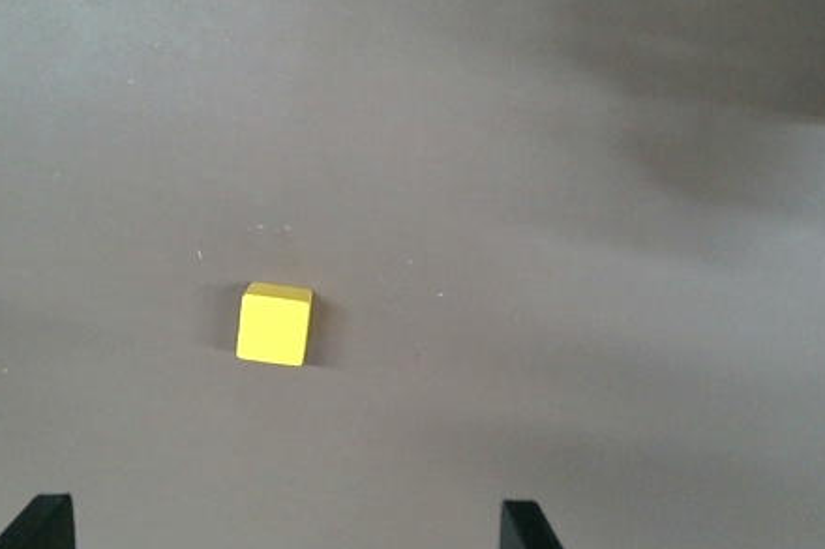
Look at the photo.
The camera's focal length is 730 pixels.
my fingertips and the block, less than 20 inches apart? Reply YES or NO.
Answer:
YES
